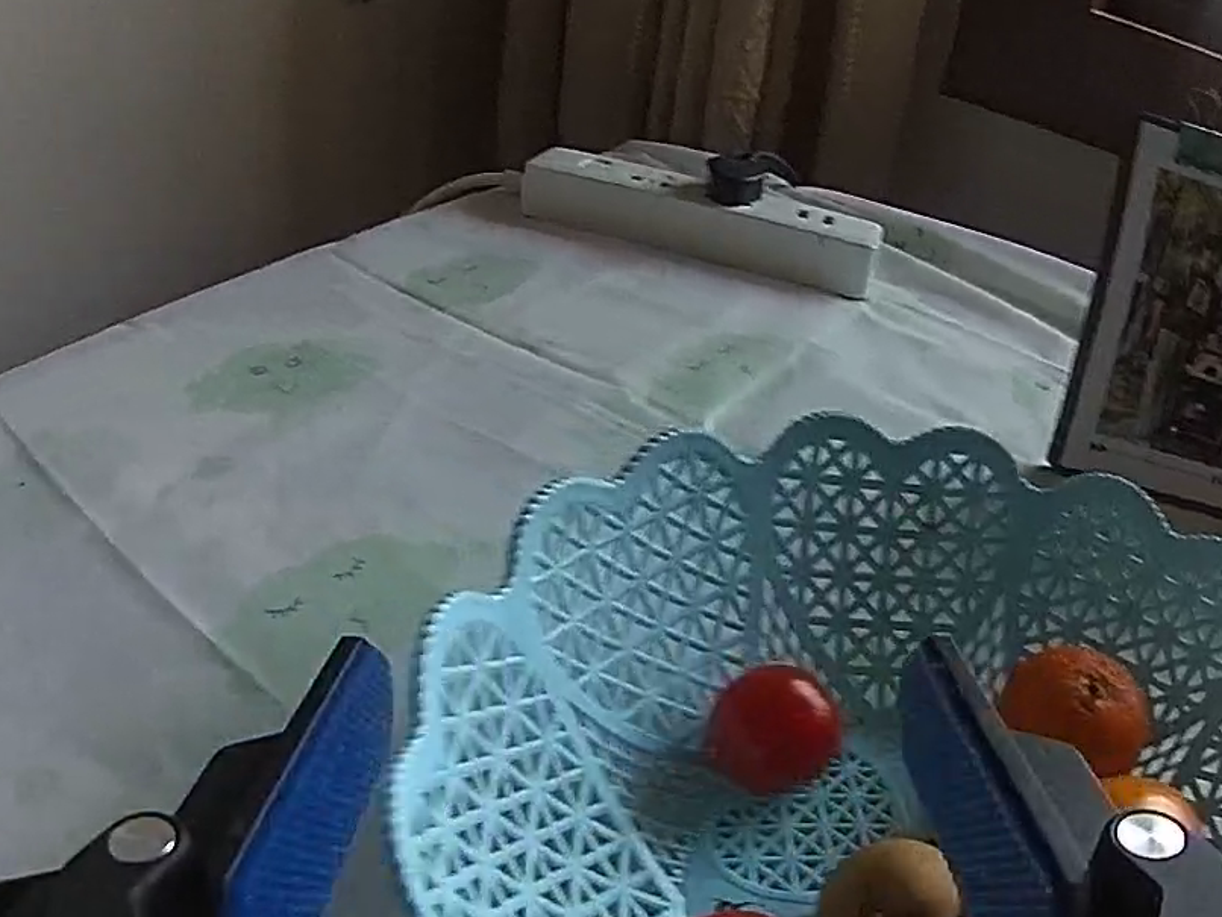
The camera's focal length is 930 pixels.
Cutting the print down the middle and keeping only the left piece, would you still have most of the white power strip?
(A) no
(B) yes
(A)

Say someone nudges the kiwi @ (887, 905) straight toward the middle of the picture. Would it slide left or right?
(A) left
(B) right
(A)

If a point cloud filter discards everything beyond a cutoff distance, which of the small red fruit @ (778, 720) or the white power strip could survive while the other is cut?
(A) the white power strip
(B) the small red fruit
(B)

